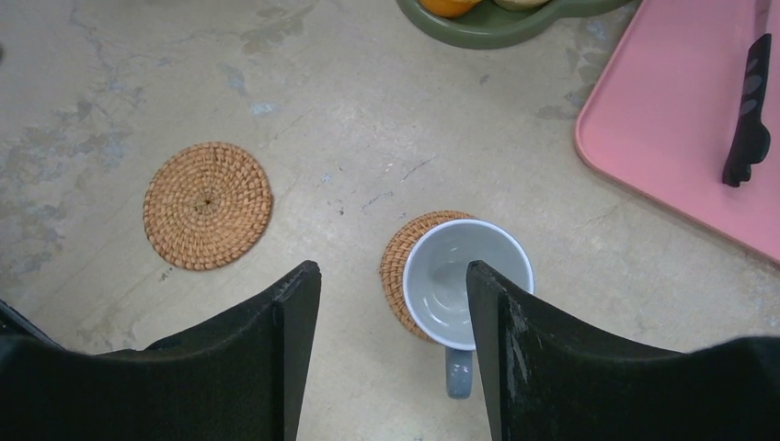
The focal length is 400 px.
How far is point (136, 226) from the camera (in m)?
0.33
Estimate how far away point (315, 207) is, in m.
0.32
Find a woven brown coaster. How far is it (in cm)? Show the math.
Location: (210, 197)
Endpoints: (159, 253), (254, 158)
Size in pixels = sqrt((254 - 159)**2 + (253 - 158)**2) = 134 px
Real size ~ 10.7 cm
Depth = focal length * real size / size in pixels = 400 * 10.7 / 134 = 31.9 cm
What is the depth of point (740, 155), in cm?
28.1
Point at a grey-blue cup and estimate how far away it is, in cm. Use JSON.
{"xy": [464, 241], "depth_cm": 22.9}
